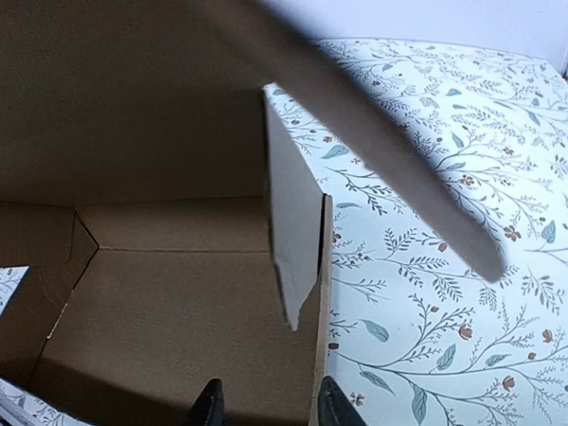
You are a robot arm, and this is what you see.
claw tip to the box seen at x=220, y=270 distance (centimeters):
19.0
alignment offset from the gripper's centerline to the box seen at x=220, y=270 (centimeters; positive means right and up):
[-4.1, -6.5]
